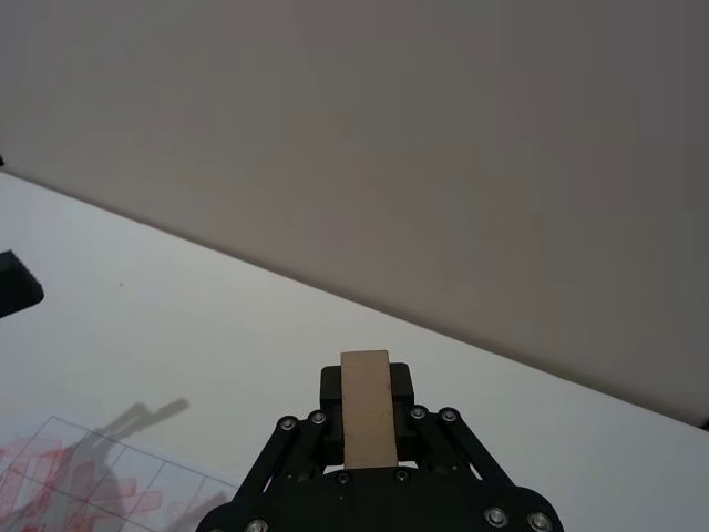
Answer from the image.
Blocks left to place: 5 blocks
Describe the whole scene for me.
A black gripper holds a tan rectangular block above a white surface, with a plain greyish wall behind it. At the lower left there is a grid with reddish marks and a shadow falling across it. A dark object pokes into view at the left edge.
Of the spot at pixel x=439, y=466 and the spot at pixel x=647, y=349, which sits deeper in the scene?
spot at pixel x=647, y=349
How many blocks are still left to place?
There are 5 blocks left to place.
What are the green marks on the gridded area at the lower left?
The marks are red, not green.
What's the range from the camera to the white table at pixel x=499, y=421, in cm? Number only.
31.7
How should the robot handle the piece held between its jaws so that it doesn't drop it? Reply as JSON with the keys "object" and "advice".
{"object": "tan rectangular block", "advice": "Keep a steady, moderate grip on both sides, move slowly, and lower it onto a clear flat surface before opening the jaws."}
